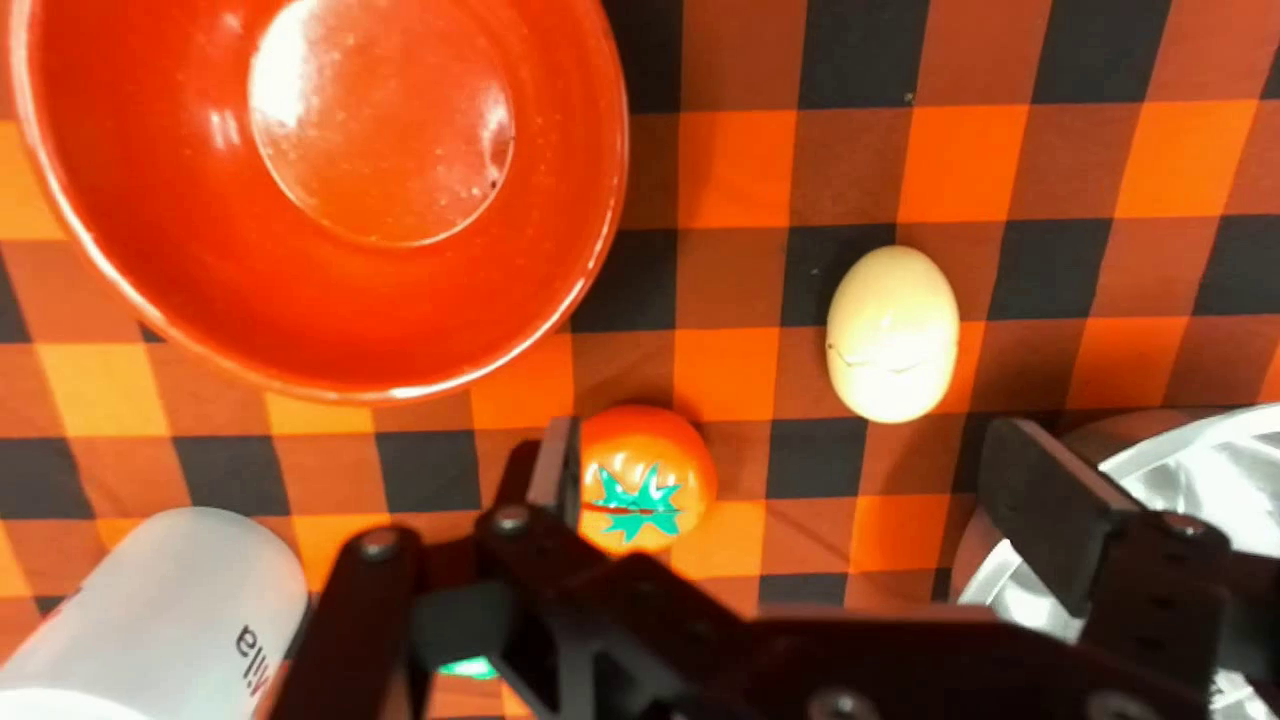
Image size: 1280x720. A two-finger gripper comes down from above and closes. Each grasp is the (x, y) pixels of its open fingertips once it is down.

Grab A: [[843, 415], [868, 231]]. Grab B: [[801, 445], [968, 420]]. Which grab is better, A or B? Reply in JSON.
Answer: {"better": "A", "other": "misses"}

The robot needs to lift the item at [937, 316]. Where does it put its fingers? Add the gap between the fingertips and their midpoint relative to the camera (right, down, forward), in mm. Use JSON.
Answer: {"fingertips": [[792, 333], [965, 322]], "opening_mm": 65, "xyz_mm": [89, -13, 276]}

